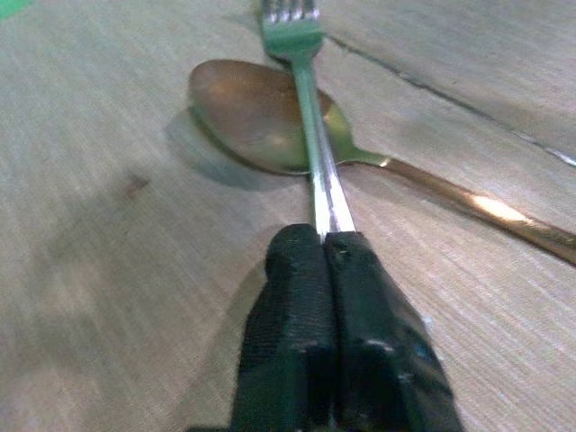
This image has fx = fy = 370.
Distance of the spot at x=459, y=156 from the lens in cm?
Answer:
13.2 cm
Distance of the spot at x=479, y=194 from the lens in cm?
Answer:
12.3 cm
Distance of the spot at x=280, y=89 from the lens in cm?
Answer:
14.0 cm
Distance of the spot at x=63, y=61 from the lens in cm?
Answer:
18.8 cm
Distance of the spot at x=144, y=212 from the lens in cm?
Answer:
13.4 cm
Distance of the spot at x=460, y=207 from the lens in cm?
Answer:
12.1 cm
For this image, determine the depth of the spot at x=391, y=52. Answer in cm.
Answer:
16.3 cm
